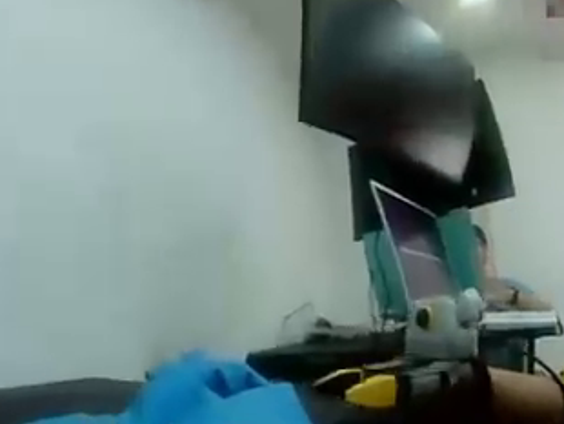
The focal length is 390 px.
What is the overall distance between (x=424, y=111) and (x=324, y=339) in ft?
3.413

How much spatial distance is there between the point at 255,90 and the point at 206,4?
39.3 cm

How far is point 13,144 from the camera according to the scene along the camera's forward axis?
0.568 m

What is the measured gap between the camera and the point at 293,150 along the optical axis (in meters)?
1.561

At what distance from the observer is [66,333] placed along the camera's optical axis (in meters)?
0.598

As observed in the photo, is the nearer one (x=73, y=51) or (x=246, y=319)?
(x=73, y=51)

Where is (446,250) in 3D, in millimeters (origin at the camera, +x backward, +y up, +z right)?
(-942, -81, 437)

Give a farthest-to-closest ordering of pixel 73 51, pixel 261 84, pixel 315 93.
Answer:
pixel 261 84 > pixel 73 51 > pixel 315 93

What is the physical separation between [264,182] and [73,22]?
788 mm

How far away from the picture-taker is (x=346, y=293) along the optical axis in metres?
1.755

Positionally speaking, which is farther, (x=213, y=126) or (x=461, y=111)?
(x=213, y=126)

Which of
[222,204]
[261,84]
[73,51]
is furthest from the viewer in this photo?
[261,84]

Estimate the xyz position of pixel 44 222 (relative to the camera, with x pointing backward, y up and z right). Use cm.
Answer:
(-60.2, -1.0, -42.5)

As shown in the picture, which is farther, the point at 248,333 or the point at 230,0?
the point at 230,0

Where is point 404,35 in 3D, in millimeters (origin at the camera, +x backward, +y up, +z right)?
(-733, 372, 282)

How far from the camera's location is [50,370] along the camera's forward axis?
54.9cm

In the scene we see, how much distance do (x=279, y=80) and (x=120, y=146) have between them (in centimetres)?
98.3

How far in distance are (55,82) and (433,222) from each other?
2.944 feet

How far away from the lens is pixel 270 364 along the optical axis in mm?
1206

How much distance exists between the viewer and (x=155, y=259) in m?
0.839

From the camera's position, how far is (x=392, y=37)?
2.317 feet

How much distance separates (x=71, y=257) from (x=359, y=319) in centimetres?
150.1

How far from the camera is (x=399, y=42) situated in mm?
718
